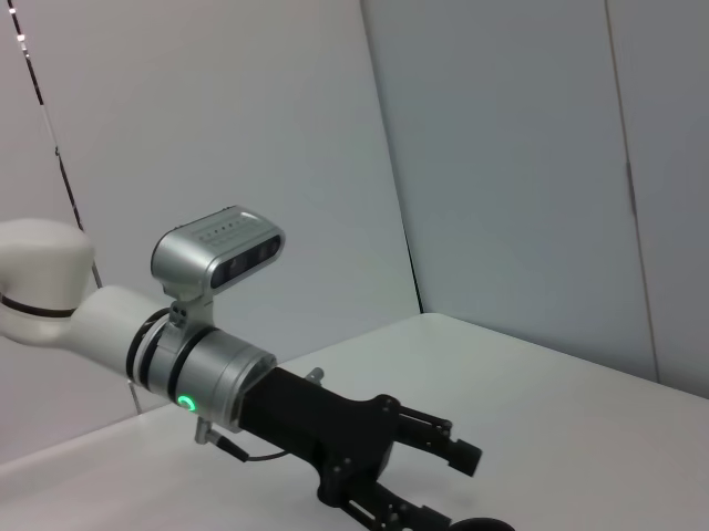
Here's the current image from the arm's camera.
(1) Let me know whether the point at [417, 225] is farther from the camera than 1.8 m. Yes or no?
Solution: No.
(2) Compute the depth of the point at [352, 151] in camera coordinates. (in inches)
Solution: ~35 in.
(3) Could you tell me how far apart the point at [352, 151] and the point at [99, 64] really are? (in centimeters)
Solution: ~32 cm.
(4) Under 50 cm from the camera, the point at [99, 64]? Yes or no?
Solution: No.
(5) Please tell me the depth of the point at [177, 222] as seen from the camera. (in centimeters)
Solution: ~82 cm.
